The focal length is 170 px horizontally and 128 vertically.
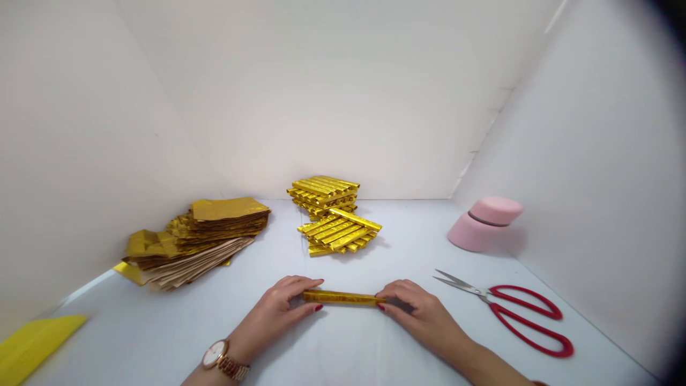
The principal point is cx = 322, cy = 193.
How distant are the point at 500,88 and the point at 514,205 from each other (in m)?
0.41

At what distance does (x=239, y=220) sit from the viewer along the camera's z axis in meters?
0.43

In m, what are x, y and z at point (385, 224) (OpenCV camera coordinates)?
(0.182, 0.120, 0.482)

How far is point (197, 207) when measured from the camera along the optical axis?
448 mm

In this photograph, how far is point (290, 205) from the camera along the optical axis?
56.7 centimetres

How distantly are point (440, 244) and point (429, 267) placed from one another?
9.9 centimetres

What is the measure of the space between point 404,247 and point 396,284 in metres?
0.15

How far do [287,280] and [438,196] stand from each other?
625 mm

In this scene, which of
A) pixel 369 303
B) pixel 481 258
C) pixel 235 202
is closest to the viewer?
pixel 369 303

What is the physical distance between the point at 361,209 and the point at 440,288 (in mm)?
313

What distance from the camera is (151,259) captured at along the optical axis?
292mm

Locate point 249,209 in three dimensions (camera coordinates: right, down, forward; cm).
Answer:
(-20.8, 5.9, 47.1)

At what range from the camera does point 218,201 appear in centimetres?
50.2

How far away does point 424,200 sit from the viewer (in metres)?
0.60

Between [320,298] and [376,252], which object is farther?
[376,252]

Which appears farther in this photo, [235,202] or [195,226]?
[235,202]

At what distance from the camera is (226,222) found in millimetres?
406

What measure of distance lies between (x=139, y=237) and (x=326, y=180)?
1.510ft

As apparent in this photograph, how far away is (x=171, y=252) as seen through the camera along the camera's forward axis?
338 millimetres

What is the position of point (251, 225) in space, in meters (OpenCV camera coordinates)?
(-0.185, 0.111, 0.433)

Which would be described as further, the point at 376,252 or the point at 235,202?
the point at 235,202

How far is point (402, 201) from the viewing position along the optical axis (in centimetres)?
59.8

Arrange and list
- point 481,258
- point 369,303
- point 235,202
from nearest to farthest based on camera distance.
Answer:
point 369,303
point 481,258
point 235,202
